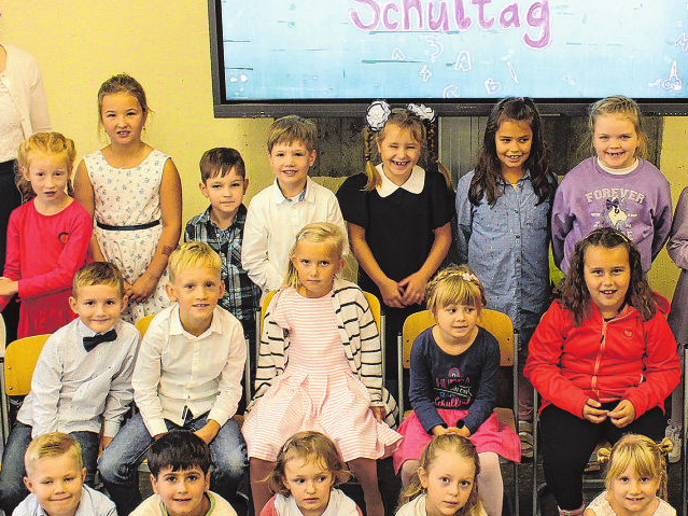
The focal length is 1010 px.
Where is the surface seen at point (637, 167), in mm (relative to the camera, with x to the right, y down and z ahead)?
(1035, -319, 3520)

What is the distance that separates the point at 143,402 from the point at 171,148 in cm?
156

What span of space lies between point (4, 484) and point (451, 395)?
136cm

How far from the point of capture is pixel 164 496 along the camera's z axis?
265 centimetres

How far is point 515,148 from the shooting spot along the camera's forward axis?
353cm

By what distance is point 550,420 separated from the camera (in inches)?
122

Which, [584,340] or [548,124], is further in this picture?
[548,124]

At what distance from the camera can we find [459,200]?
12.0 feet

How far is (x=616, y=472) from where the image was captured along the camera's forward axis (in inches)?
104

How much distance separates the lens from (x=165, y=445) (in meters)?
2.67

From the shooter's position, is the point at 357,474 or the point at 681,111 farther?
the point at 681,111

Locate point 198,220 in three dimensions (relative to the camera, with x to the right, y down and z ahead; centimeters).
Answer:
(-51, -13, 364)

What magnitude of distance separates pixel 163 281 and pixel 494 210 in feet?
3.89

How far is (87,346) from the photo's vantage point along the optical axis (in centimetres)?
318

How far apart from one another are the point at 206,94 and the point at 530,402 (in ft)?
6.11

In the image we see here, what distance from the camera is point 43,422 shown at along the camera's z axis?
10.3ft

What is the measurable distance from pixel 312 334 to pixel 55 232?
983 millimetres

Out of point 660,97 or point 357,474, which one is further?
point 660,97

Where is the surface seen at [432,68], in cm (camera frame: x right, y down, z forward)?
(34, -73, 395)

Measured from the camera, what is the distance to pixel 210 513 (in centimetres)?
270

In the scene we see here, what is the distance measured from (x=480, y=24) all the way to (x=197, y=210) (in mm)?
1483
